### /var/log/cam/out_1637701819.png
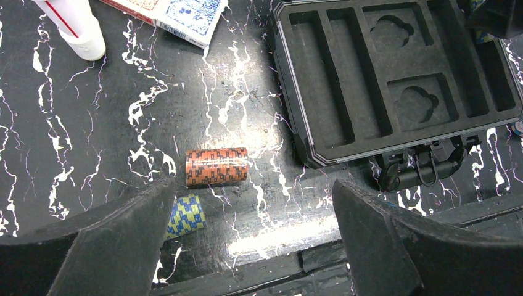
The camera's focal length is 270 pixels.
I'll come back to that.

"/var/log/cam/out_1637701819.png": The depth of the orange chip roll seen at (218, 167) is 291 millimeters.
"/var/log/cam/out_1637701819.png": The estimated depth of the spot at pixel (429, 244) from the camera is 66 millimeters.
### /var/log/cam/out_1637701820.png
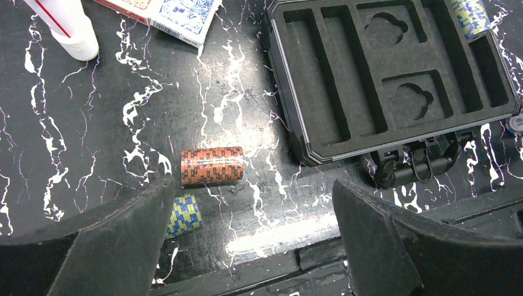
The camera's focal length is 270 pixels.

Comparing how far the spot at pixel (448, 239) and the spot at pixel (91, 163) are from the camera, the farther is the spot at pixel (91, 163).
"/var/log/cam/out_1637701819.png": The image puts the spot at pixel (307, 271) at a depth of 335 millimeters.
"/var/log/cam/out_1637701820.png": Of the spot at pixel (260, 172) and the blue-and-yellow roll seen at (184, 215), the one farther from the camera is the spot at pixel (260, 172).
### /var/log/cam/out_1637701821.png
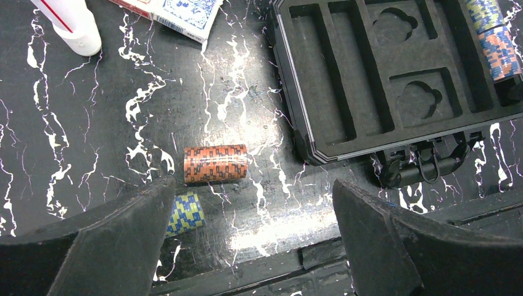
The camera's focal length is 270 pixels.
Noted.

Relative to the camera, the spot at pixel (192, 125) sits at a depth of 326 millimeters.
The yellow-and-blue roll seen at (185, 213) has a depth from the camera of 272 millimeters.
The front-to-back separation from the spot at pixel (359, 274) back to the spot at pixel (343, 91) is 200 millimeters.
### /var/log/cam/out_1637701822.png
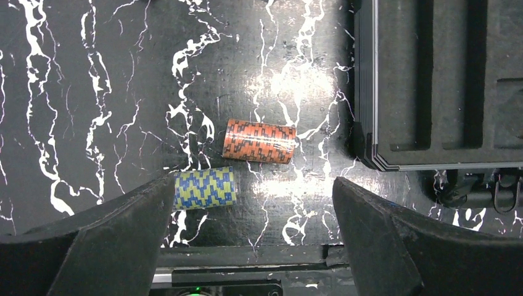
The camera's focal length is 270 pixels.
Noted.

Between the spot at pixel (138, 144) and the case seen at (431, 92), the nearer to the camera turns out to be the case seen at (431, 92).
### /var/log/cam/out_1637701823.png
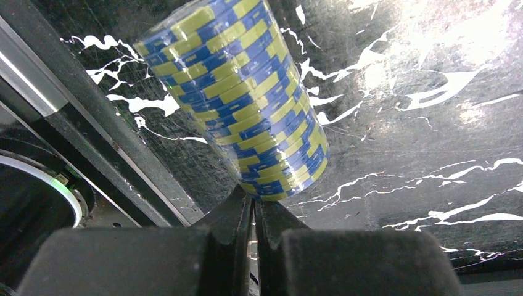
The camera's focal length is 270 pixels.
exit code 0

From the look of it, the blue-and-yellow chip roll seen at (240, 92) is 70 millimeters from the camera.
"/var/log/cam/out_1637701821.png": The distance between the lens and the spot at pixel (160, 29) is 335 millimeters.
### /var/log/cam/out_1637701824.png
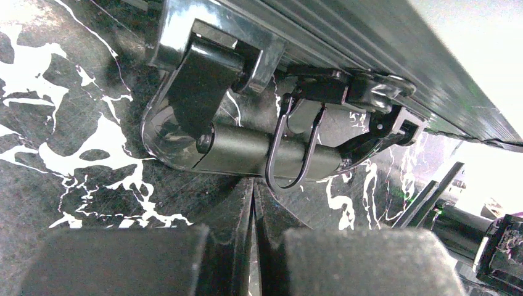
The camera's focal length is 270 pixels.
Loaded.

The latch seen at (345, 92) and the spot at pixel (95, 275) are 93 millimeters apart.
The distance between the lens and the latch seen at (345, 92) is 99 millimeters.
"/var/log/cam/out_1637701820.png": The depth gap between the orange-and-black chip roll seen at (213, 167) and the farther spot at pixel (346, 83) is 54 millimeters.
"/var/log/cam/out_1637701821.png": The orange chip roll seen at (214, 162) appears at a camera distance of 285 millimeters.
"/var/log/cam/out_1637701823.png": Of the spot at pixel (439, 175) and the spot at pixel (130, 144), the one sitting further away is the spot at pixel (130, 144).
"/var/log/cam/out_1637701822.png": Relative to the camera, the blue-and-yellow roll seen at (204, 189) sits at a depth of 257 millimeters.
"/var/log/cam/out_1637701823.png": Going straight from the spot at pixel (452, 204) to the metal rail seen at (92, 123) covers 209 millimeters.
